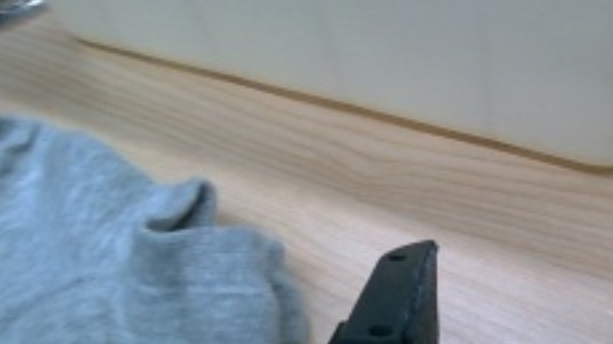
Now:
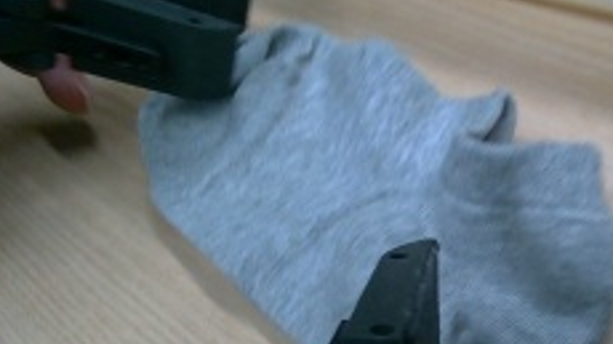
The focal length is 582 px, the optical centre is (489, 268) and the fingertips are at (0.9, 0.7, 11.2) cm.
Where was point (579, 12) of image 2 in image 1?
[309, 98]
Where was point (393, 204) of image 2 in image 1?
[87, 289]
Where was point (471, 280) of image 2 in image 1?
out of view
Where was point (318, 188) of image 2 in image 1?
[15, 277]
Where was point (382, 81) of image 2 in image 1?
[85, 172]
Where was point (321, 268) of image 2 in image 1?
out of view
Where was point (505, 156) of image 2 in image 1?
[166, 241]
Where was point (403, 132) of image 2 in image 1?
[106, 219]
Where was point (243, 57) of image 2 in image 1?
out of view
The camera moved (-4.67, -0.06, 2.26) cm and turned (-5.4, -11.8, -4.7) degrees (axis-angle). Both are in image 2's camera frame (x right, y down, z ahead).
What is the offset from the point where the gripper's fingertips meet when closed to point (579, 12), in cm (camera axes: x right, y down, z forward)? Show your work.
Match in image 1: (309, 98)
Lens distortion: small
With the camera's turn undone = (309, 98) rotated by (5.4, 11.8, 4.7) degrees = (447, 35)
Disparity in x = 447 - 579 = -132 px
Pixels from centre = 447 - 489 = -42 px
Depth = (focal length * move right - pixels from centre * move ahead) / disparity = (582 * (-4.67) - (-42) * 2.26) / (-132) = (-2717.94 - (-94.92)) / (-132) = -2623.02 / (-132) = 19.9 cm
Right of the camera = (x - centre x) * depth / focal length = (579 - 489) * 19.9 / 582 = 3.1 cm
Down from the camera = (y - centre y) * depth / focal length = (12 - 268) * 19.9 / 582 = -8.8 cm
From the fingertips = (right, down, depth) - fingertips = (3.1, -8.8, 19.9) - (0.9, 0.7, 11.2) = (2.2, -9.5, 8.7) cm
Would closing now pinch that exact spot? no
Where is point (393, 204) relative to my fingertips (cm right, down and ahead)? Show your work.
Match in image 1: (87, 289)
Lens distortion: small
With the camera's turn undone = (87, 289) rotated by (5.4, 11.8, 4.7) degrees = (245, 210)
Disparity in x = 245 - 393 = -148 px
Pixels from centre = 245 - 489 = -244 px
Depth = (focal length * move right - pixels from centre * move ahead) / disparity = (582 * (-4.67) - (-244) * 2.26) / (-148) = (-2717.94 - (-551.44)) / (-148) = -2166.5 / (-148) = 14.6 cm
Right of the camera = (x - centre x) * depth / focal length = (393 - 489) * 14.6 / 582 = -2.4 cm
Down from the camera = (y - centre y) * depth / focal length = (204 - 268) * 14.6 / 582 = -1.6 cm
From the fingertips = (right, down, depth) - fingertips = (-2.4, -1.6, 14.6) - (0.9, 0.7, 11.2) = (-3.3, -2.3, 3.4) cm
Would closing now pinch that exact spot? no
